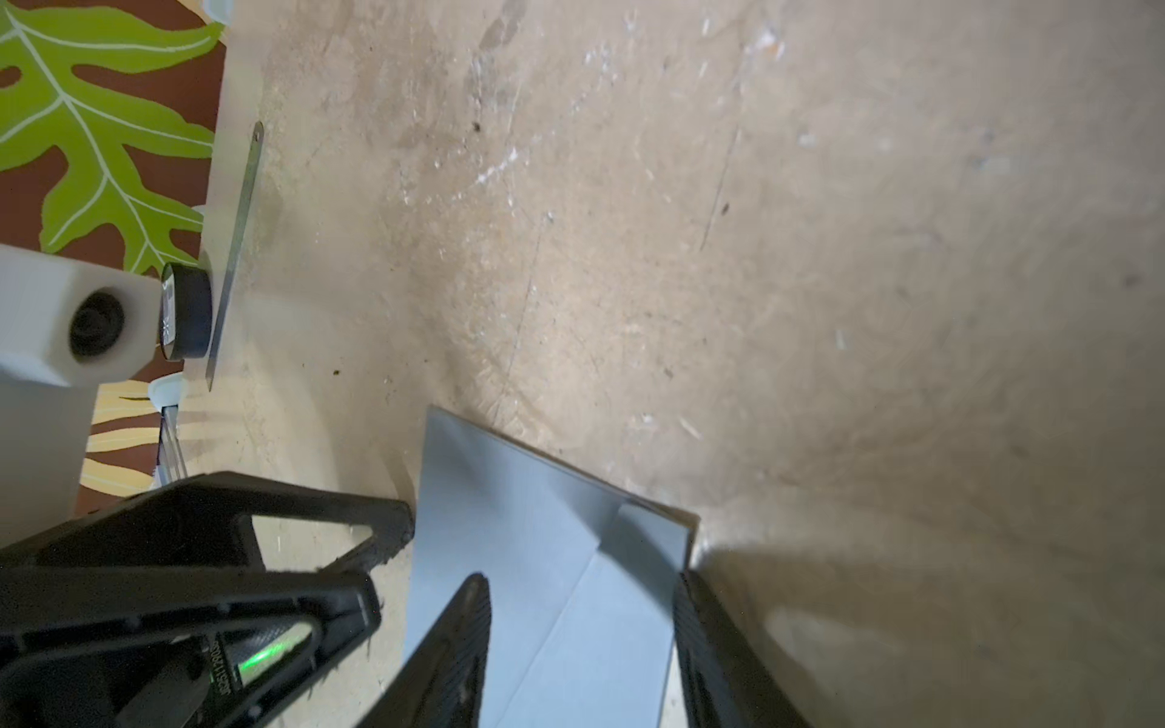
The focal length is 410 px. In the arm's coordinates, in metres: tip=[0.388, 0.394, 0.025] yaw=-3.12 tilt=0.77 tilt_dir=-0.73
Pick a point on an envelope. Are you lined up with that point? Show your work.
Envelope: pixel (580, 557)
Where the gripper would land if lowered straight down: (618, 569)
Error right in the picture ≈ -0.013 m
Error up in the picture ≈ -0.001 m
Picture right, in the arm's axes = (cos(yaw), sin(yaw)) = (cos(-3.12), sin(-3.12)) = (-1.000, -0.022)
Picture up, in the arm's axes = (-sin(yaw), cos(yaw)) = (0.022, -1.000)
Move = error right × picture right + error up × picture up = -0.013 × (-1.000, -0.022) + (-0.001) × (0.022, -1.000) = (0.013, 0.001) m
Goal = tip + move = (0.388, 0.394) + (0.013, 0.001) = (0.401, 0.395) m
Distance to move = √(0.013² + 0.001²) = 0.013 m
Lined up (within 0.02 m)? 0.013 < 0.02, so yes
